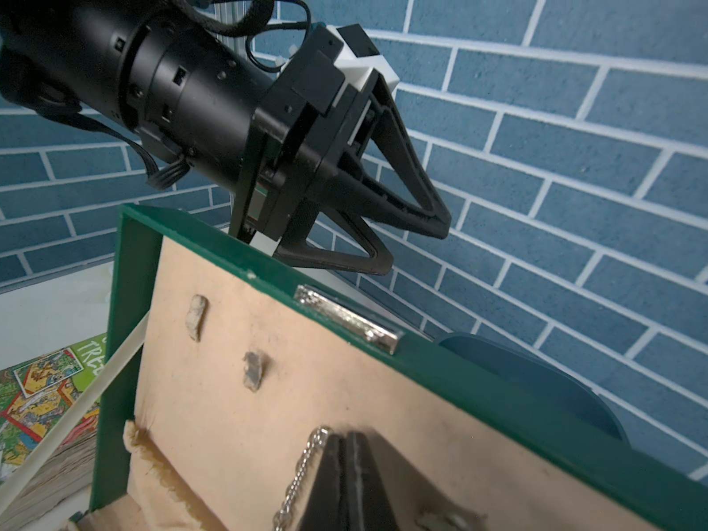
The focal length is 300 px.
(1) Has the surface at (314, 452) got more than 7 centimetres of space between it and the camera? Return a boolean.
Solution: true
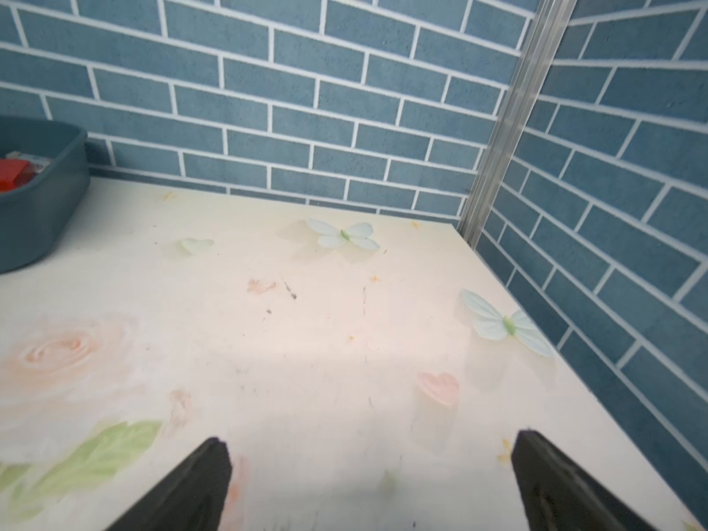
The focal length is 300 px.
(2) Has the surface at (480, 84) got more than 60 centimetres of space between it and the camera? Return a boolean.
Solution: false
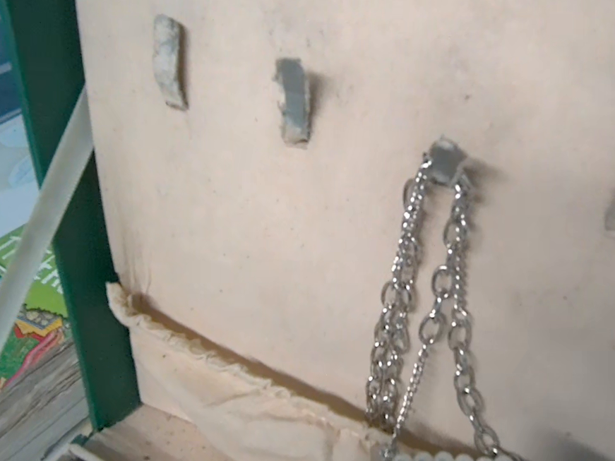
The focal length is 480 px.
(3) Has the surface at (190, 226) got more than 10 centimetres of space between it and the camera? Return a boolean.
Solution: true
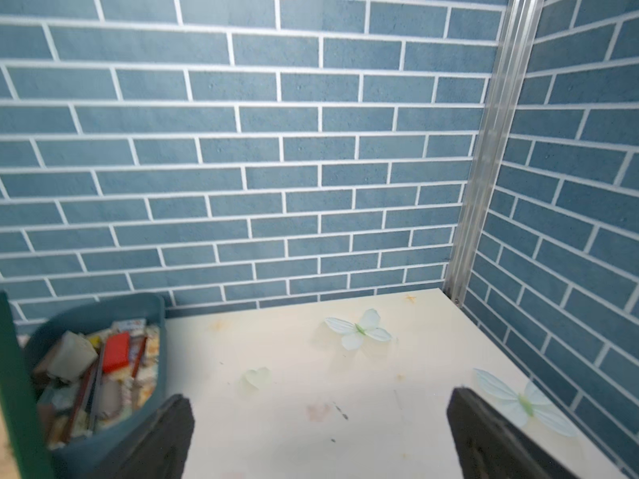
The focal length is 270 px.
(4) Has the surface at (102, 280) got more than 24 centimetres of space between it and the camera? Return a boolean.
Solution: true
